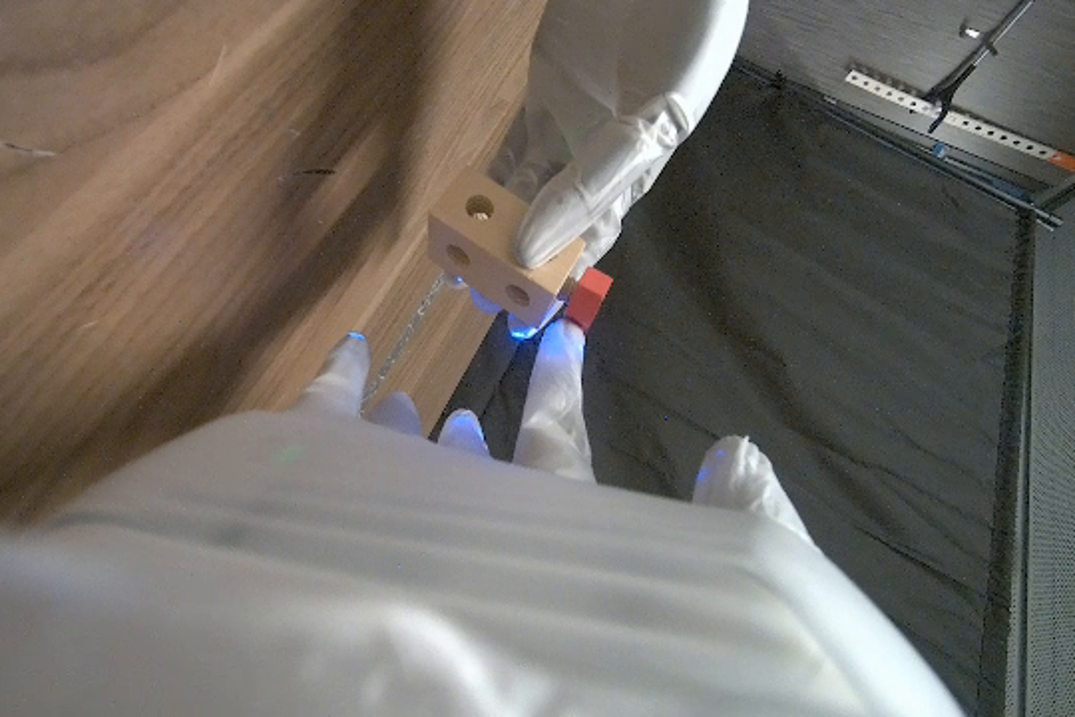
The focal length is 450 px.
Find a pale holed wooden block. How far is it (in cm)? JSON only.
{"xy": [478, 212], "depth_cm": 19.3}
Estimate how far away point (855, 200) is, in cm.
81.9
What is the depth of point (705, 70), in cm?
17.3
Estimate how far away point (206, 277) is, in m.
0.18
